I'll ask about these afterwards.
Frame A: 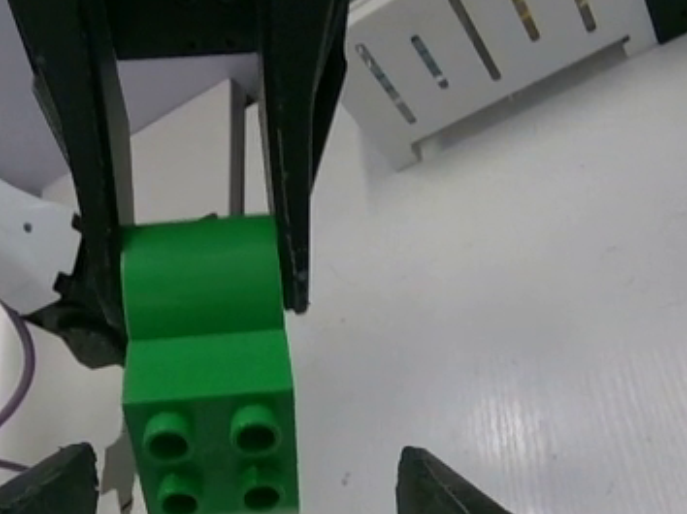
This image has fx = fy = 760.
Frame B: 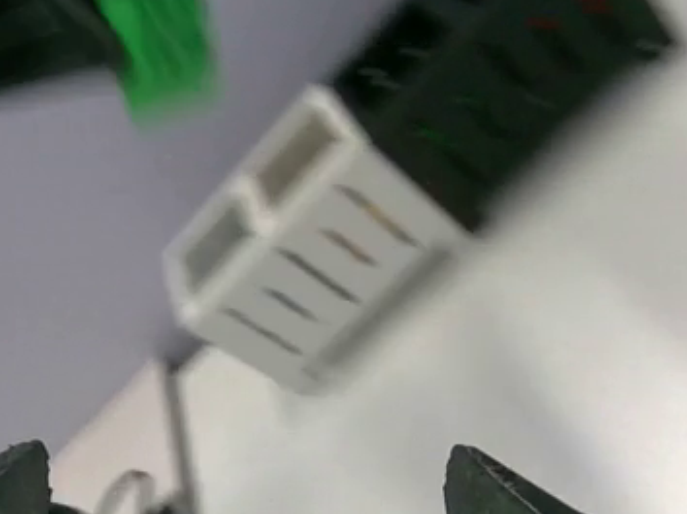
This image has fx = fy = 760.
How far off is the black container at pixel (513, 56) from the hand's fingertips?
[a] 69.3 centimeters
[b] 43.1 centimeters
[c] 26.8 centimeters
[b]
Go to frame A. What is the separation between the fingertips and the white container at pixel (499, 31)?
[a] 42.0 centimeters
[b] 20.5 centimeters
[a]
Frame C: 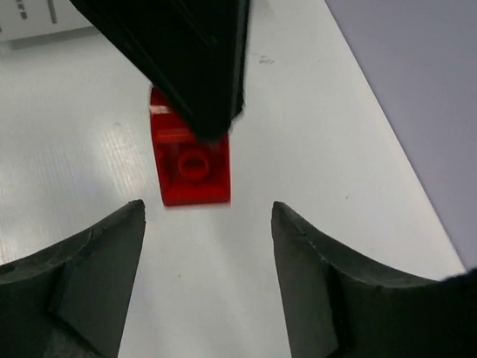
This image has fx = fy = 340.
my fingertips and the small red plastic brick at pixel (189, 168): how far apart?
1.9 centimeters
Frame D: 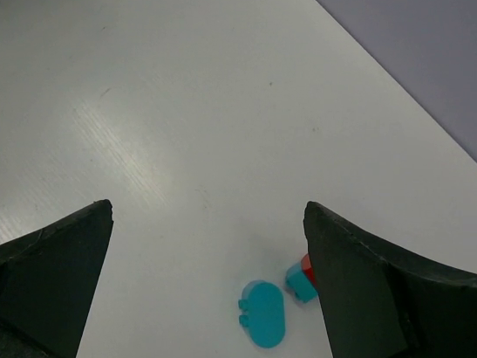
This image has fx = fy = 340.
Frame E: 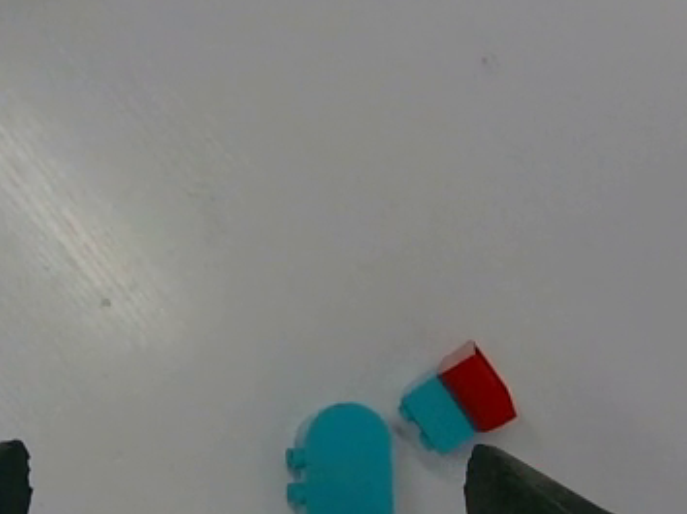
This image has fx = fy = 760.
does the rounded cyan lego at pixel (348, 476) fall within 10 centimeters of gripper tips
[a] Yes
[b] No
[b]
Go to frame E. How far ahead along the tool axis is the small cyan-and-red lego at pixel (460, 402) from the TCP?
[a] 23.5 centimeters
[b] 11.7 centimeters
[b]
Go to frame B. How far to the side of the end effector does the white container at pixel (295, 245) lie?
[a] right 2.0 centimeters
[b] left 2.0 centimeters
[a]
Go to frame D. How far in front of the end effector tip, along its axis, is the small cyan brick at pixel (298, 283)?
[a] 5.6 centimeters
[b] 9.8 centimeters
[a]
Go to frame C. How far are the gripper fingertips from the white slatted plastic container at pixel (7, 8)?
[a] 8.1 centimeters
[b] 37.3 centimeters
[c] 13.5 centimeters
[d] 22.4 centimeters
[b]
